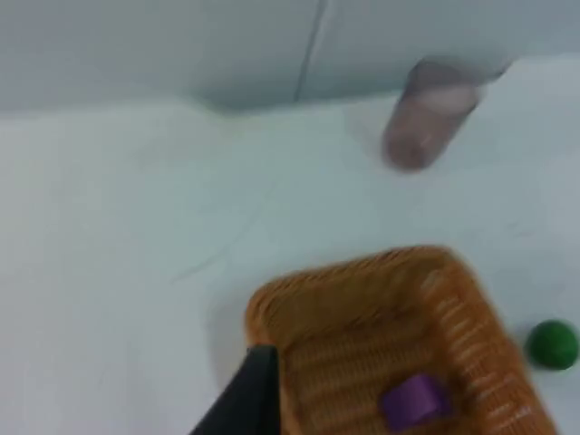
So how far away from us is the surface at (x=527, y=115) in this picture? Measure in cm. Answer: The depth of the surface at (x=527, y=115) is 69.8 centimeters.
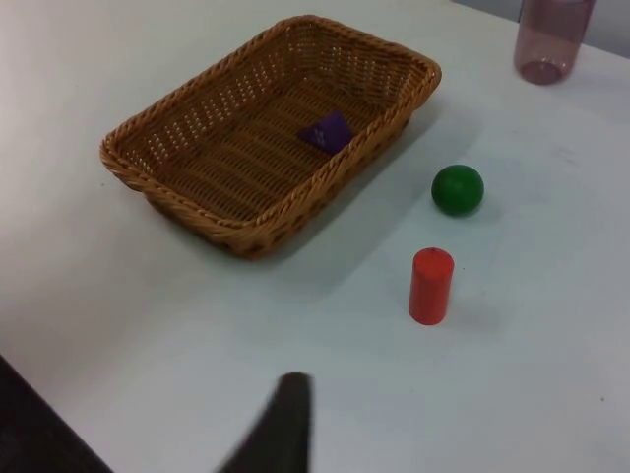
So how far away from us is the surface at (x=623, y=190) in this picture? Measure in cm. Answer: The depth of the surface at (x=623, y=190) is 54.9 centimeters.
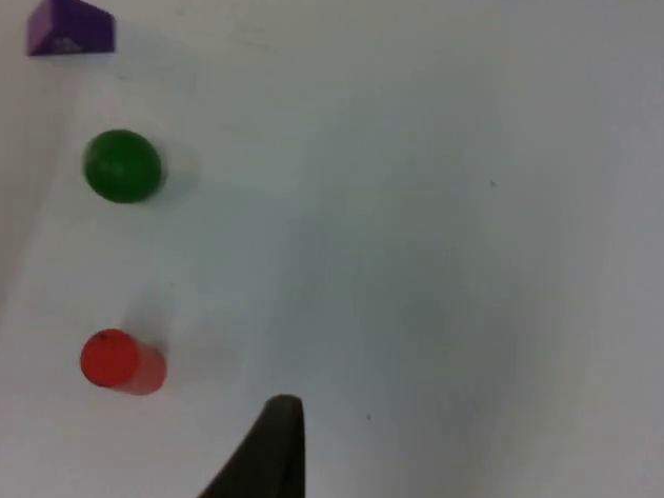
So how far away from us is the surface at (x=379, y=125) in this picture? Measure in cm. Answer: The depth of the surface at (x=379, y=125) is 43.1 centimeters.
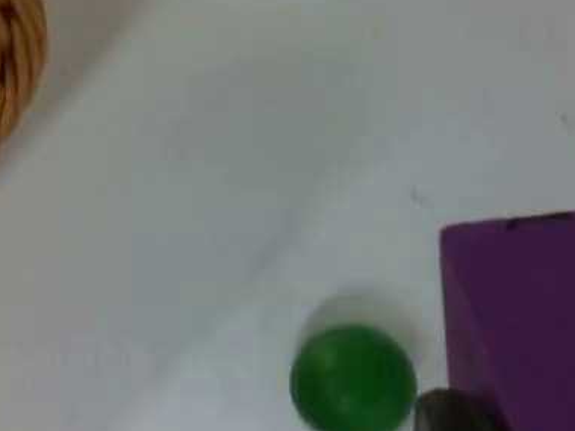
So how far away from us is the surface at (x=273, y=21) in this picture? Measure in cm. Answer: The depth of the surface at (x=273, y=21) is 34.7 centimeters.
